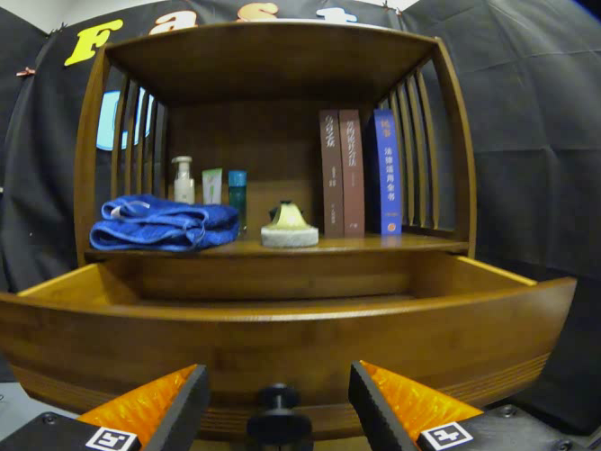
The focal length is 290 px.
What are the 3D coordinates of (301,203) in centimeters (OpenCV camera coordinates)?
(0.4, -5.9, 69.4)

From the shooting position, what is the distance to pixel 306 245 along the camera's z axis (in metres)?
0.368

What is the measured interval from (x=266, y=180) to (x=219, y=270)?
0.314 metres

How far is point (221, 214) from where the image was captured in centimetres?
40.2

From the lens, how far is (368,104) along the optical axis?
0.691m

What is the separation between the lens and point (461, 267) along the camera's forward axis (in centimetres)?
34.4

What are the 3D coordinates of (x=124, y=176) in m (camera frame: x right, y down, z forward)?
(-0.316, -0.109, 0.462)

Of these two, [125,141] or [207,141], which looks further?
[207,141]

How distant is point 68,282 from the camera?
25.7 centimetres

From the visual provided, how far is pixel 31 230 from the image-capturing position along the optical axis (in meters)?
0.863

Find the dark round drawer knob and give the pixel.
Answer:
[278,424]

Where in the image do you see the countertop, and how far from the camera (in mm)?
(345, 245), 373 mm

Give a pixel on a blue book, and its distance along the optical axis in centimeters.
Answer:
(388,172), 52.0 centimeters

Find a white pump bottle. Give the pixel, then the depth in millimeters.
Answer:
(183, 179), 567 millimeters

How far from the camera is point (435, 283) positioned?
405mm

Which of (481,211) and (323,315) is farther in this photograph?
(481,211)

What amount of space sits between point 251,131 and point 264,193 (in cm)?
17.9

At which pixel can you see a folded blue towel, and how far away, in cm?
(163, 223), 34.0 cm

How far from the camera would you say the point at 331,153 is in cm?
53.1

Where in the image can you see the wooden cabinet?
(273, 157)

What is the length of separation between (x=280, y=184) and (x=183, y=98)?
0.339 meters

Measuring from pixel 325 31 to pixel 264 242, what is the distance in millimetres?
385

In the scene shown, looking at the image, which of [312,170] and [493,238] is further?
[493,238]
